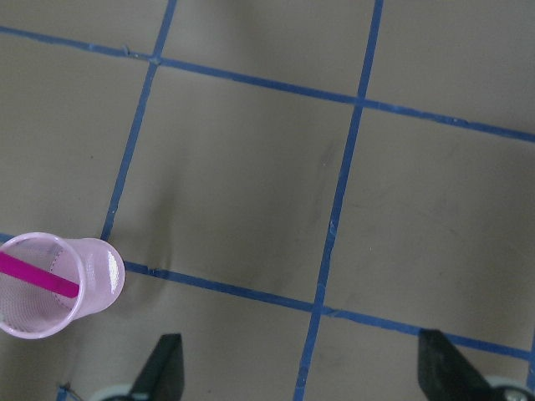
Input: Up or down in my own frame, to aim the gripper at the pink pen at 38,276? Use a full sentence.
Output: For pointing at the pink pen at 38,276, the required vertical shift in gripper coordinates is down.
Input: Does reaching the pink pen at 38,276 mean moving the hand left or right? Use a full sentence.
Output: Measured against the claw, the pink pen at 38,276 lies left.
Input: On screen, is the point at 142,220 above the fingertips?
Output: Yes.
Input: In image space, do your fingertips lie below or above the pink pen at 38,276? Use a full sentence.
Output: The fingertips appear below the pink pen at 38,276 in the photo.
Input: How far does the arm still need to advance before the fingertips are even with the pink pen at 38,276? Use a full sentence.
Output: To be level with the pink pen at 38,276, the gripper must still advance 18.6 centimeters.
